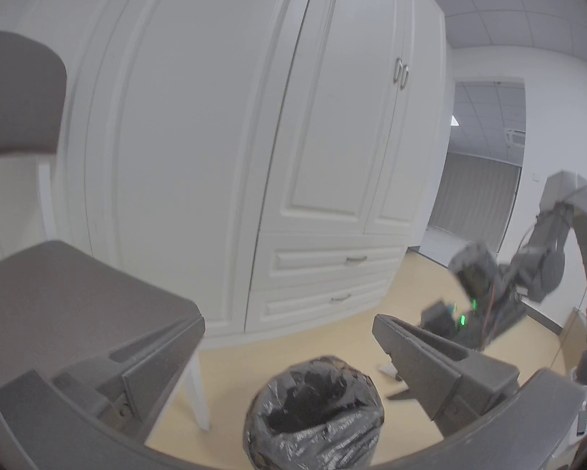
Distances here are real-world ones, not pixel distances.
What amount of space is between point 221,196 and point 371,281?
29.36 inches

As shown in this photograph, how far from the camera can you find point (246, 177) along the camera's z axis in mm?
395

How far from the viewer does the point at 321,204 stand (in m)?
0.520

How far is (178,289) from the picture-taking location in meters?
0.416

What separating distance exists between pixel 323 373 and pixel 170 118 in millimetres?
614

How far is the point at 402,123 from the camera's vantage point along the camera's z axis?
21.74 inches

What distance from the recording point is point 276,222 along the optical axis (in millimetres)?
474

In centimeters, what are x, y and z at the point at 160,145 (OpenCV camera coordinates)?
(-25.7, -17.0, 28.6)

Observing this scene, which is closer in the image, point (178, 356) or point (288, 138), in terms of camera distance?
point (178, 356)

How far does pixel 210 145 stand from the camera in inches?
13.05

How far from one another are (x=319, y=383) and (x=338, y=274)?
1.290 ft

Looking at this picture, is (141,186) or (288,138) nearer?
(141,186)

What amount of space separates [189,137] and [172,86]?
0.357ft

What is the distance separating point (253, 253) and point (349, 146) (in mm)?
401

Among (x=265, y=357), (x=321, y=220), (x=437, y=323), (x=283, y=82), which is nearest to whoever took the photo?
(x=437, y=323)

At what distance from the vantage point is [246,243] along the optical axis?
45.7 centimetres

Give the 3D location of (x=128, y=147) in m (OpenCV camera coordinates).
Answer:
(-0.315, -0.164, 0.255)

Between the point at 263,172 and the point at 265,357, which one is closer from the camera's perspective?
the point at 263,172

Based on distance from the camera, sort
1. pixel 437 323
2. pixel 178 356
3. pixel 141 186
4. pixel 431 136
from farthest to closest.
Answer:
1. pixel 431 136
2. pixel 141 186
3. pixel 437 323
4. pixel 178 356

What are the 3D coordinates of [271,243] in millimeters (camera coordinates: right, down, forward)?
(-57, 22, 491)

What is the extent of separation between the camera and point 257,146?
0.377 m

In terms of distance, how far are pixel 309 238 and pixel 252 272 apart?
0.621ft

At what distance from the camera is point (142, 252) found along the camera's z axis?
0.343 metres
